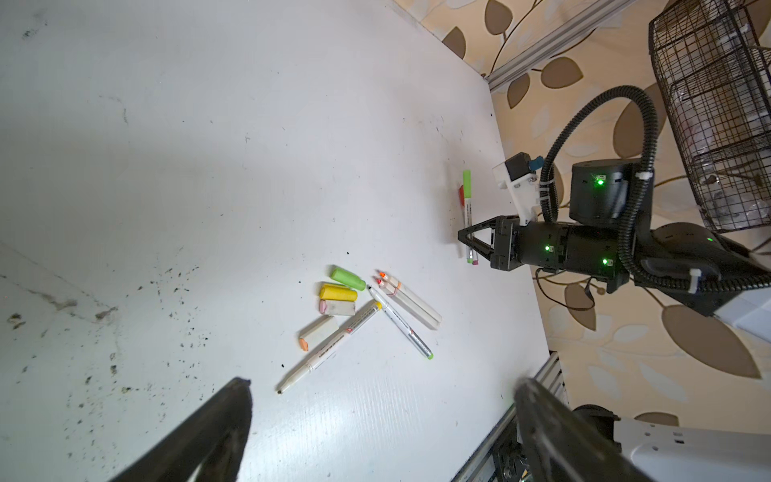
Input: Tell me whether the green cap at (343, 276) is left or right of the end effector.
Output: left
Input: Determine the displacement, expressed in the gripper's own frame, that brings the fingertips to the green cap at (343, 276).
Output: 0.040 m left, 0.070 m down and 0.174 m forward
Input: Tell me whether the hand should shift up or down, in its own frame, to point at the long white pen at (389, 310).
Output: down
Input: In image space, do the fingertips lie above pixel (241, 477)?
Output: yes
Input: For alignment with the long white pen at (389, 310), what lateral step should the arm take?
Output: 0.009 m right
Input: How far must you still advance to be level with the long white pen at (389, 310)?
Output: 0.190 m
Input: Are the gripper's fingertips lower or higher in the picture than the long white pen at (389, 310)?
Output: lower
